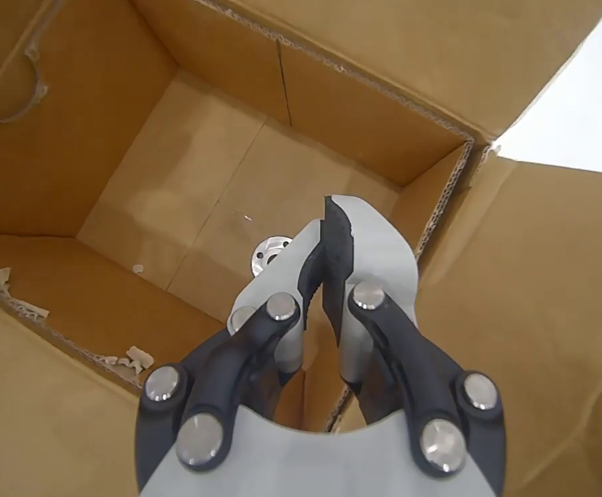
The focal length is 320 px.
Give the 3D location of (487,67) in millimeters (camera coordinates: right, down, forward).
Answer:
(100, -98, 156)

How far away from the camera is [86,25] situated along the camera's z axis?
0.23m

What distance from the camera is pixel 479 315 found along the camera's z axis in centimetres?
15.9

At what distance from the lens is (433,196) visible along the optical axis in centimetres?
20.5

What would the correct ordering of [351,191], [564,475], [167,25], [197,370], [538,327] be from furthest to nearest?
1. [351,191]
2. [167,25]
3. [538,327]
4. [564,475]
5. [197,370]

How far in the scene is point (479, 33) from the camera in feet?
0.48

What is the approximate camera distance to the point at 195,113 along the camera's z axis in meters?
0.35

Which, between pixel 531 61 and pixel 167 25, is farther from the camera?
pixel 167 25

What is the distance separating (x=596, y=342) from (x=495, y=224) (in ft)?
0.24

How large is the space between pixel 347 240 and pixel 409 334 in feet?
0.12

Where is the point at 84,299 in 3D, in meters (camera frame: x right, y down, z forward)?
(-0.164, 0.038, 0.253)

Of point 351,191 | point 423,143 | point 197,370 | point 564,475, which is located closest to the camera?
point 197,370

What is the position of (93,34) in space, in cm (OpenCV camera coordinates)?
(-16.4, -16.6, 24.0)

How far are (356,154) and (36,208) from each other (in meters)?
0.29

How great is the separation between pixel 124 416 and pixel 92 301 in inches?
4.19

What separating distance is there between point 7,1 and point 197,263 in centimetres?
24.8

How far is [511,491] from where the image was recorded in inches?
4.98

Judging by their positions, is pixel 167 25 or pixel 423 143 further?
pixel 167 25

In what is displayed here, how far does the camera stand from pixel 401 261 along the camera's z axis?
9.9 cm

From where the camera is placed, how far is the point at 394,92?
7.49 inches

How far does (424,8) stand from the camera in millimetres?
150

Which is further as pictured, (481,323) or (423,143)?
(423,143)

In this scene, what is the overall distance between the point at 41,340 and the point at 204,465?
0.640 ft
